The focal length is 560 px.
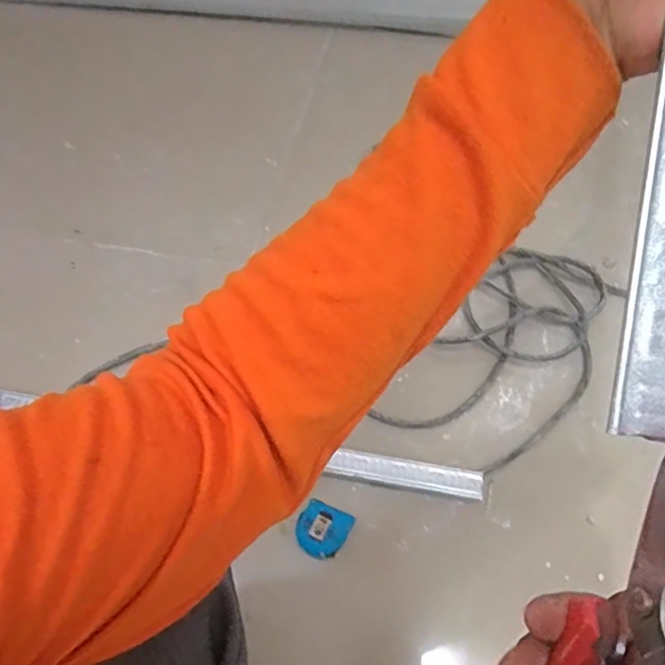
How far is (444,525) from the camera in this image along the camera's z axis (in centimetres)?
66.4

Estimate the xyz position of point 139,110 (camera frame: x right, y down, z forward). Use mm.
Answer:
(-429, -493, 1257)

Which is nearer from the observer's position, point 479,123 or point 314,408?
point 479,123

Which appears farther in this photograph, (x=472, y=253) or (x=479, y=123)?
(x=472, y=253)

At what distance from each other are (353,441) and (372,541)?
12.3 centimetres

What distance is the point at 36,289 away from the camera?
89.6cm

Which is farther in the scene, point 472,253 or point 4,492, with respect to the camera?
point 472,253

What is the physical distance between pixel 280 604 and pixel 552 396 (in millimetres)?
432

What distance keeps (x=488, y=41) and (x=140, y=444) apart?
8.31 inches

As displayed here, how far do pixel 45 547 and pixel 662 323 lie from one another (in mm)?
228

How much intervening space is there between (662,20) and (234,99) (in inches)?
46.51

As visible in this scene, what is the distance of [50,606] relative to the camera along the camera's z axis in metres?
0.197

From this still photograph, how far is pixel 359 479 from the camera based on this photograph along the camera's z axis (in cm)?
68.0

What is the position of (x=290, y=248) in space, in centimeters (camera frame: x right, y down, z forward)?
(-2.0, -4.0, 26.7)

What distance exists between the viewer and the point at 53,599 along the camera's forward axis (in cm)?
19.7

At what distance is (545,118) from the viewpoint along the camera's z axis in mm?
223

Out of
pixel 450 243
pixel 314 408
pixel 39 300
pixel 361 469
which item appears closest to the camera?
pixel 450 243

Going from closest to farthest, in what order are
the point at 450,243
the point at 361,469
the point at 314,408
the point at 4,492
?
the point at 4,492 → the point at 450,243 → the point at 314,408 → the point at 361,469

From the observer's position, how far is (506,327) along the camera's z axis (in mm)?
771

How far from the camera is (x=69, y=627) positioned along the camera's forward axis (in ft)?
0.674

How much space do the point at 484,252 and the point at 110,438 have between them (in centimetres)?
18.0

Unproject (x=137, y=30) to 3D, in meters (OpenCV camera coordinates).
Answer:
(-0.362, -0.562, 1.056)

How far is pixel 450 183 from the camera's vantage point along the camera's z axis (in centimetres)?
23.5
